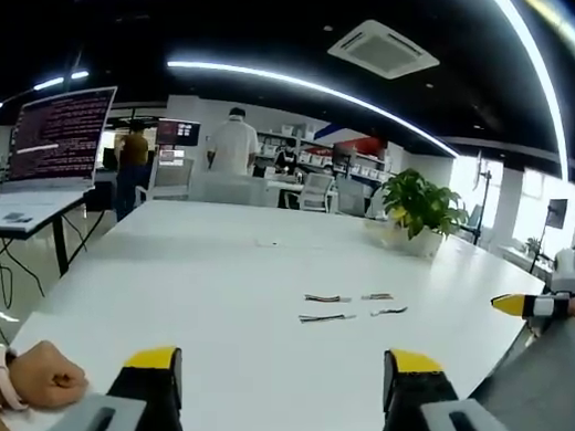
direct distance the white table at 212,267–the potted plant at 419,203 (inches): 29.2
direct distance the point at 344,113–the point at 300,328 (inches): 247.2
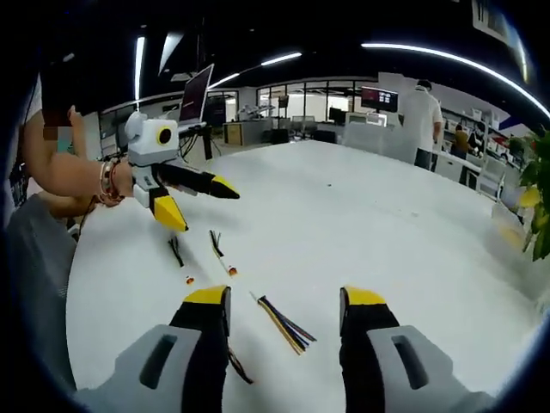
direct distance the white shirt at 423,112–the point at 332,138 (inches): 110.1
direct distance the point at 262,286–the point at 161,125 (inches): 9.7
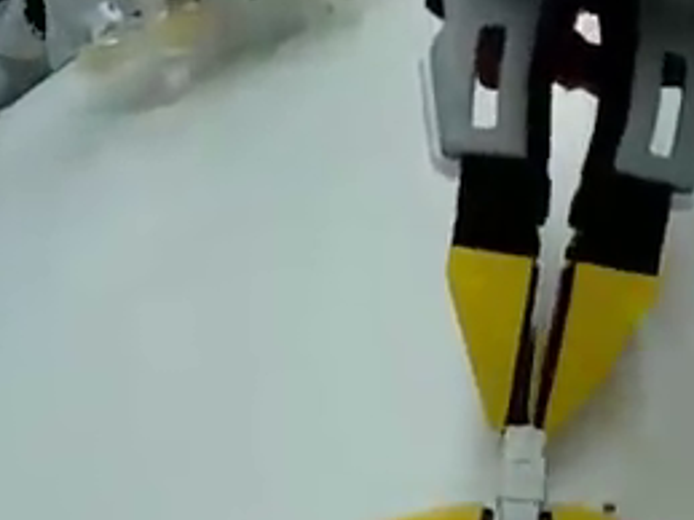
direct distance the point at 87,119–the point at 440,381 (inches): 23.2
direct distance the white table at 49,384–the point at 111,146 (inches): 11.8
